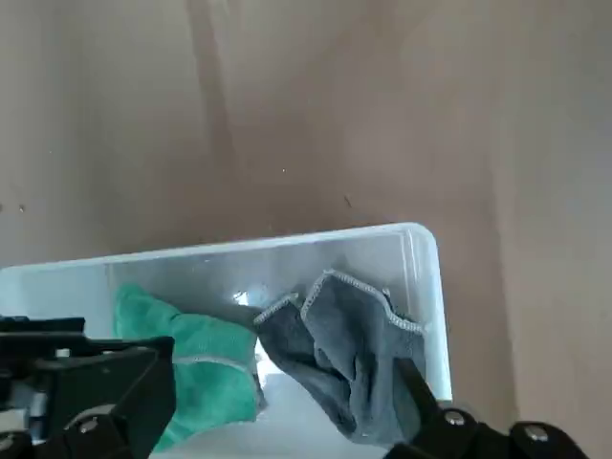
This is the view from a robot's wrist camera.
<question>Point 64,168 or point 16,268: which one is nearer the camera? Tell me briefly.</question>
<answer>Going with point 16,268.</answer>
<question>Point 85,355 or point 350,367: which one is nearer the camera? Tell me briefly.</question>
<answer>Going with point 85,355.</answer>
<question>Point 38,113 or point 309,323: which one is nearer the camera? Tell me briefly.</question>
<answer>Going with point 309,323.</answer>
<question>what depth is point 456,247 at
Answer in a sentence.</question>
<answer>I'd estimate 0.303m.</answer>
<question>Point 16,268 from point 456,247, distance? Tell me briefly.</question>
<answer>Estimated: 0.343m.</answer>
